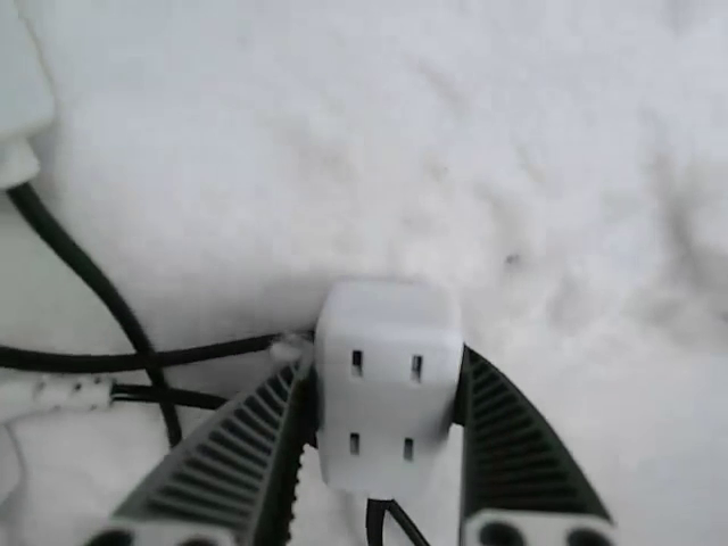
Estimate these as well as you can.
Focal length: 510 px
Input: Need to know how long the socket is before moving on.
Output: Somewhere around 5.4 cm.
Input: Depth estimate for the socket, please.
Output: It's roughly 11.7 cm from the lens.
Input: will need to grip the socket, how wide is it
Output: About 3.1 cm across.
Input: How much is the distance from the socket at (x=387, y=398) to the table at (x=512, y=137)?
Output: Straight line: 6.7 cm.
